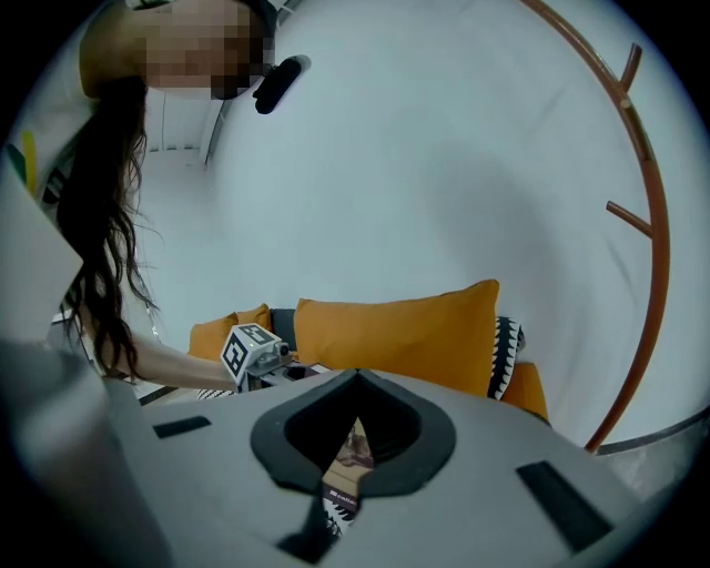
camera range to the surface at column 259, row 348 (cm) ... 23.4
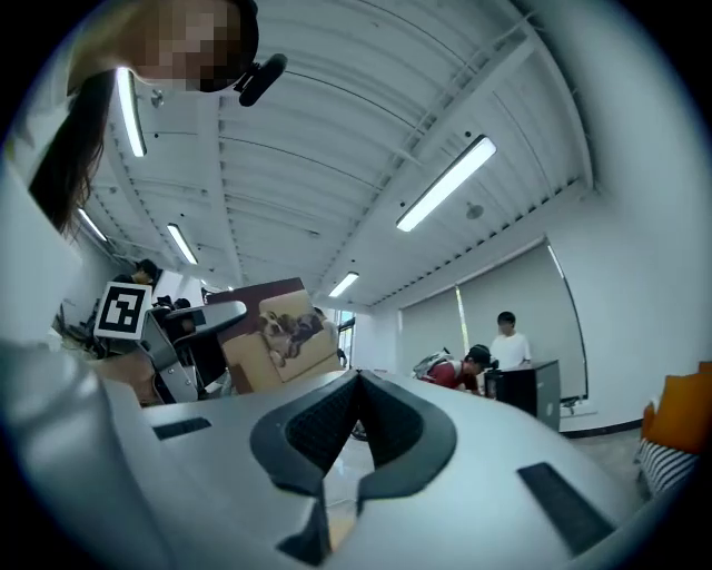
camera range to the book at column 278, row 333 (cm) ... 23.1
